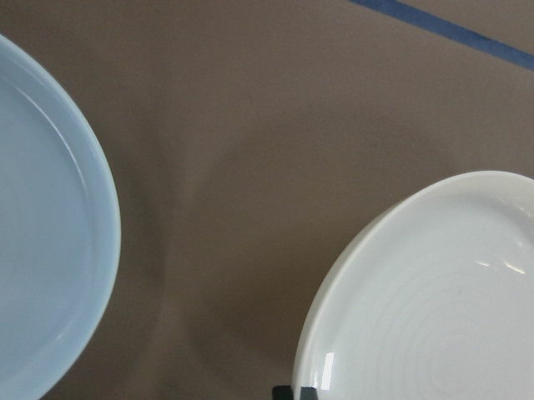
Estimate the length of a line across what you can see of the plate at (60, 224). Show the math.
Real size ~ 11.7 cm
Edges: (60, 87), (60, 377)
Size in pixels = 377 - 87 = 290 px
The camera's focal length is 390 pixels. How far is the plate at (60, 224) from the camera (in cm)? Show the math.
Depth = focal length * real size / size in pixels = 390 * 11.7 / 290 = 15.7 cm
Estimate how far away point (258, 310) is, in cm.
19.8
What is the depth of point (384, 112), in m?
0.21
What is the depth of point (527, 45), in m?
0.23
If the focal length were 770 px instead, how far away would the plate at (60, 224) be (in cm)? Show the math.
Depth = focal length * real size / size in pixels = 770 * 11.7 / 290 = 31.1 cm
